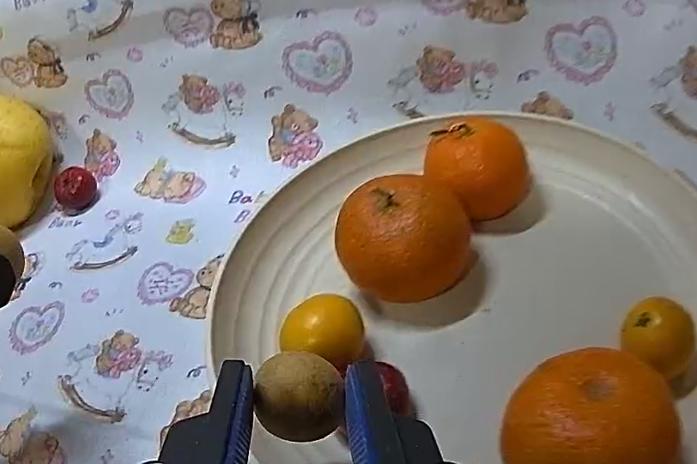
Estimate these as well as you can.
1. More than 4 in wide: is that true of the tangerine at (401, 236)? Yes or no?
no
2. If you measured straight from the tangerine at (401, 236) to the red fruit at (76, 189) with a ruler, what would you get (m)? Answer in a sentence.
Between the tangerine at (401, 236) and the red fruit at (76, 189), the distance is 0.212 m.
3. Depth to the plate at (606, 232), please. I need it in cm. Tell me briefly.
The plate at (606, 232) is at a depth of 18.7 cm.
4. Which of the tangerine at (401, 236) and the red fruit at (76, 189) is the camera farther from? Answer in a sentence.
Comparing the tangerine at (401, 236) with the red fruit at (76, 189), the object at greater depth is the red fruit.
